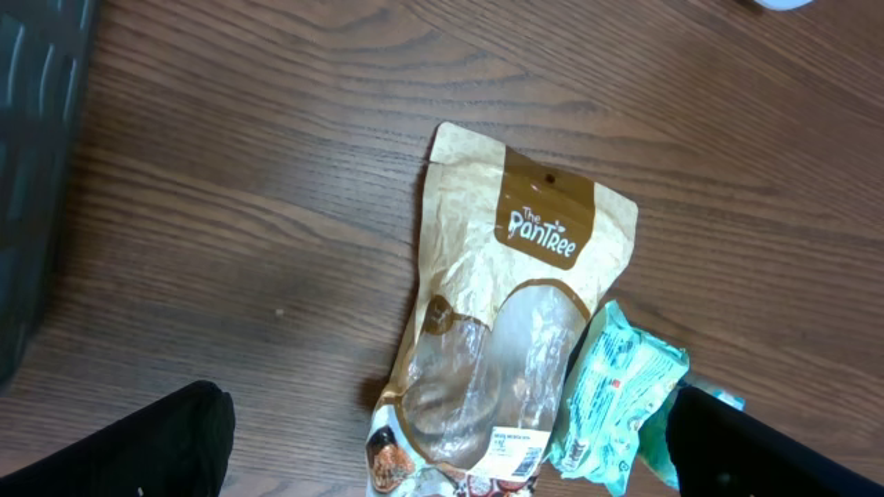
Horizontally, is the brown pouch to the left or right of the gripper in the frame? Right
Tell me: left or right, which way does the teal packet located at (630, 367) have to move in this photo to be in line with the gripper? Left
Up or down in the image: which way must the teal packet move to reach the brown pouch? Up
